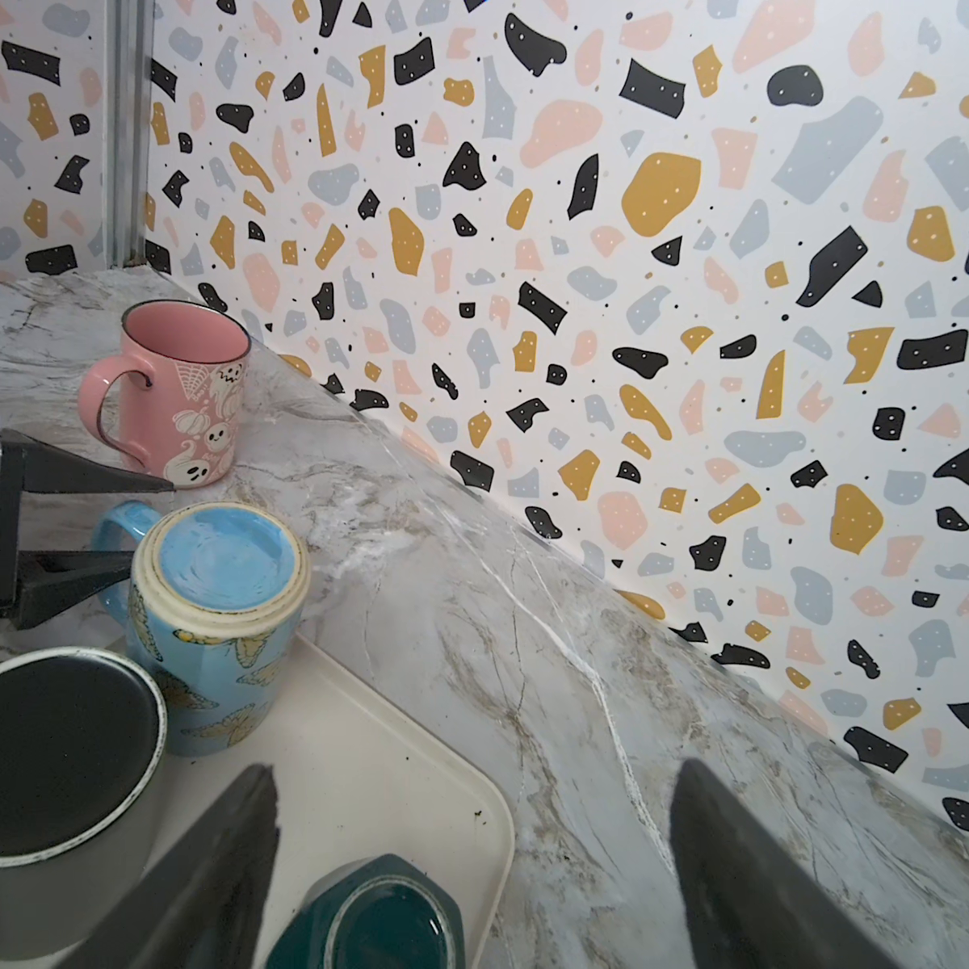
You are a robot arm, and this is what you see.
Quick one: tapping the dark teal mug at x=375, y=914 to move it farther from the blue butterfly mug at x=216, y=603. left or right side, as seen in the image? Left
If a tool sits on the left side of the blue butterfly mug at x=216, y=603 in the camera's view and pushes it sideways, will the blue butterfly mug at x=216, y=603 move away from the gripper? No
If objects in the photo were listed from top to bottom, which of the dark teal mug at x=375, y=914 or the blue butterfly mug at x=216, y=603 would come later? The dark teal mug
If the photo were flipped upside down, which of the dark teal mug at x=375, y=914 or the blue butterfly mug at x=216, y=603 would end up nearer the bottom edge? The blue butterfly mug
